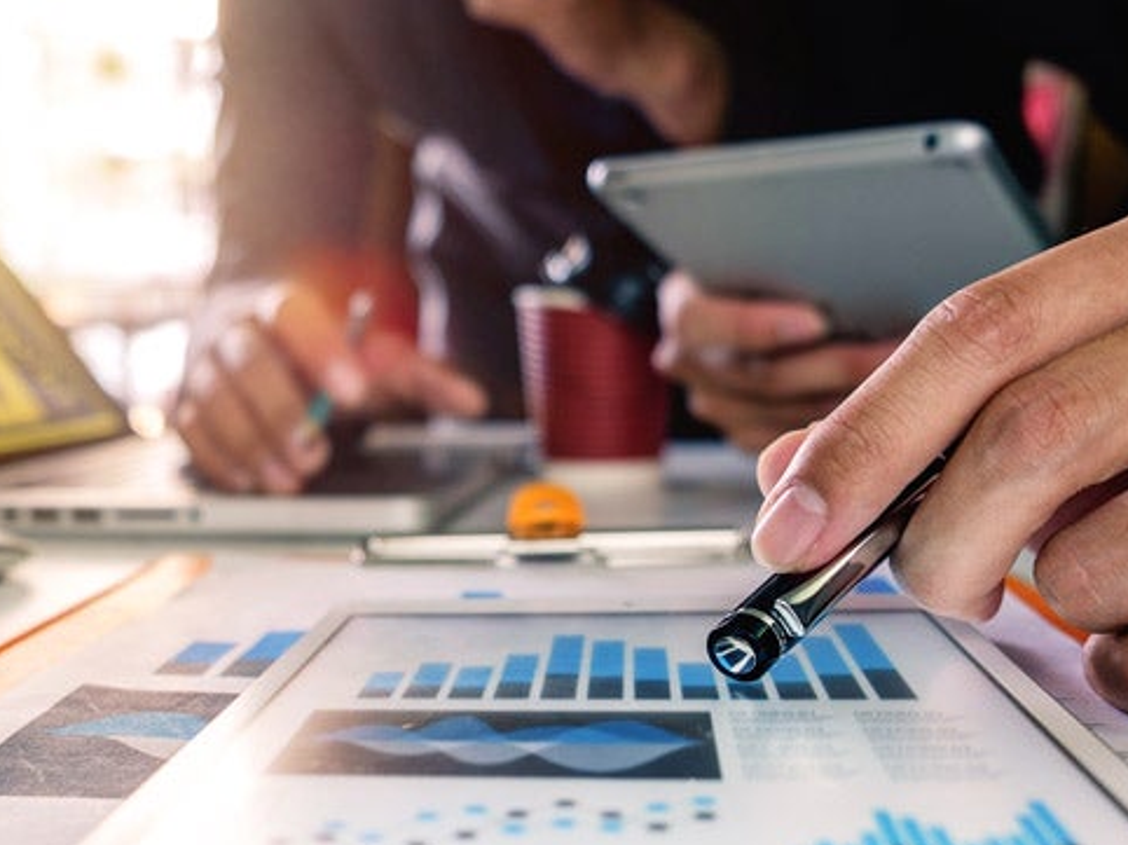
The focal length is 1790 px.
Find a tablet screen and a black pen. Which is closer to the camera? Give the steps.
Tablet screen: at (658, 775), depth ≈ 30.7 cm
Black pen: at (808, 593), depth ≈ 33.9 cm
Compare the depths: 30.7 < 33.9
Closer: tablet screen
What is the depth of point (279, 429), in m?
0.63
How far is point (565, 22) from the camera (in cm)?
73.3
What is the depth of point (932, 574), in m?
0.35
